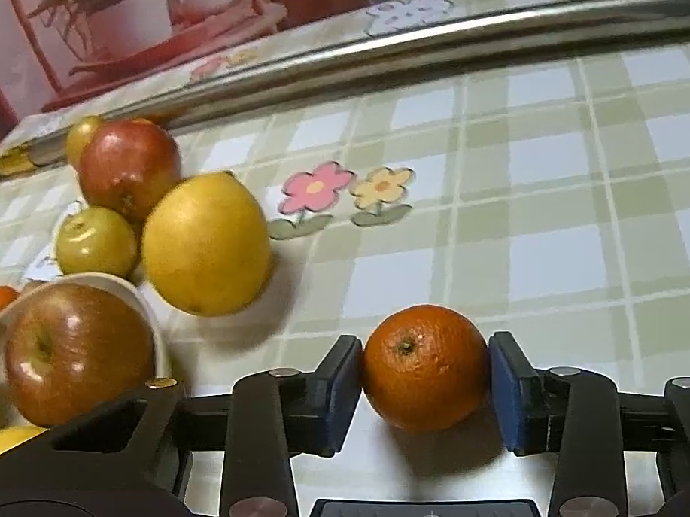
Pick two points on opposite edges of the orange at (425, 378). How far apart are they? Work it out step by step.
Real size ~ 3.3 cm
Endpoints: (425, 305), (425, 431)
Size in pixels = 431 - 305 = 126 px
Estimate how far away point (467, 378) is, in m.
0.135
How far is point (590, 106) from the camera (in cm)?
26.8
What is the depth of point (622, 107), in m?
0.259
